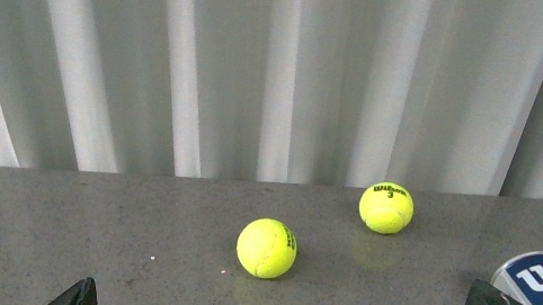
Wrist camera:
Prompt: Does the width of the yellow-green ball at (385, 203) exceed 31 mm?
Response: yes

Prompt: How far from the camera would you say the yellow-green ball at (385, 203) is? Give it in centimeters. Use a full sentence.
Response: The yellow-green ball at (385, 203) sits 57 cm from the camera.

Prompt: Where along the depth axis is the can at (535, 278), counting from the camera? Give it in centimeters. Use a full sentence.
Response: In this image, the depth of the can at (535, 278) is roughly 37 cm.

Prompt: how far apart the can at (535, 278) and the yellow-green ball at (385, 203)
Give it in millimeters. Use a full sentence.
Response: The real-world distance between the can at (535, 278) and the yellow-green ball at (385, 203) is approximately 223 mm.

